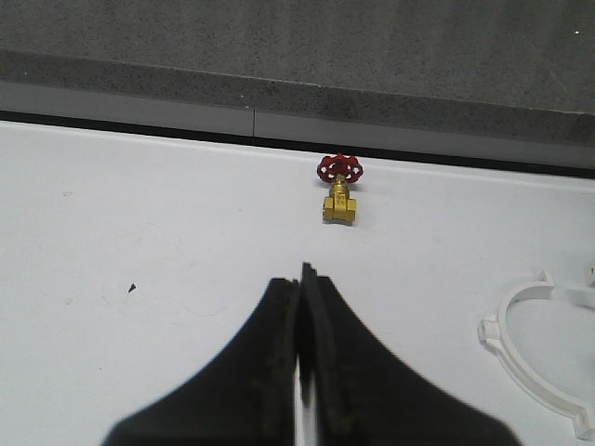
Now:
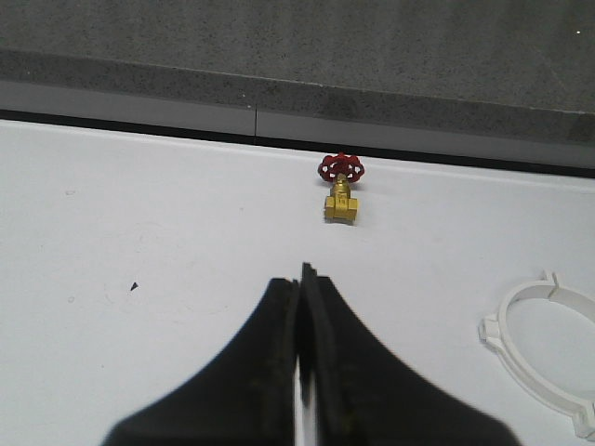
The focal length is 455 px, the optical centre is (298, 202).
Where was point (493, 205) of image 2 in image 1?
[492, 206]
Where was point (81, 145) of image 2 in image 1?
[78, 146]
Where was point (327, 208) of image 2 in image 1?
[326, 209]
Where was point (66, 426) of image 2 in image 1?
[63, 429]
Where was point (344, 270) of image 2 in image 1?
[343, 271]
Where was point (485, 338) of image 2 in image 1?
[485, 339]
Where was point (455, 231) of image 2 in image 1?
[454, 232]
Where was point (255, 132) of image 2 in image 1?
[253, 133]
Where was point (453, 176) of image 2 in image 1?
[452, 176]
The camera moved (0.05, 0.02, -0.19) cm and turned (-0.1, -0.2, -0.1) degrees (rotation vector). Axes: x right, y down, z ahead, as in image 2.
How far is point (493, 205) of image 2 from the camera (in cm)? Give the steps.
In image 1: (492, 206)
Lens distortion: small
Without the rotation = (492, 206) rotated by (0.1, 0.2, 0.1) degrees = (494, 206)
Disparity in x = 494 − 493 = 1 px, too small to triangulate
Depth by eye ≈ 52.9 cm
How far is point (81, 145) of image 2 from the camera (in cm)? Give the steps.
In image 1: (78, 146)
Lens distortion: small
Without the rotation = (78, 146) rotated by (0.1, 0.2, 0.1) degrees = (80, 145)
Disparity in x = 80 − 81 = -1 px, too small to triangulate
Depth by eye ≈ 54.8 cm
